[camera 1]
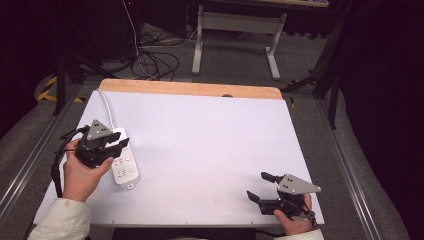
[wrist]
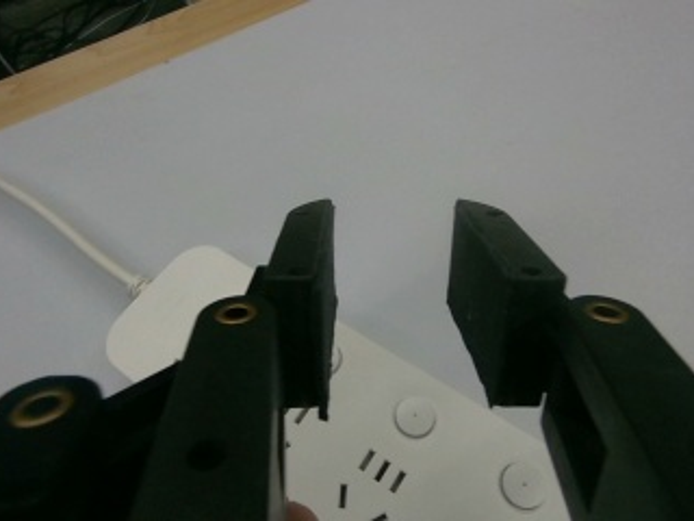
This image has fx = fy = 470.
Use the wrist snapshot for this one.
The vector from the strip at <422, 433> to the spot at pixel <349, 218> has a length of 129 mm.
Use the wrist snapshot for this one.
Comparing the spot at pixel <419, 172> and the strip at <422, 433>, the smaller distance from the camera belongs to the strip at <422, 433>.
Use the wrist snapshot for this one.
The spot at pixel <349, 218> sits 263 mm from the camera.
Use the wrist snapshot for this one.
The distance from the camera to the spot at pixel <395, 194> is 268 mm.
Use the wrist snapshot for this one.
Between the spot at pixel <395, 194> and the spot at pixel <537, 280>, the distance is 194 mm.
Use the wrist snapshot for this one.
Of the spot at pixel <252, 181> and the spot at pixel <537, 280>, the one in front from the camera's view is the spot at pixel <537, 280>.
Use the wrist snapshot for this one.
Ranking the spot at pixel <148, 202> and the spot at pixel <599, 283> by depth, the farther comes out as the spot at pixel <148, 202>.
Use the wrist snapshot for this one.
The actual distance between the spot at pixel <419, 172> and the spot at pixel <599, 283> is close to 113 mm.
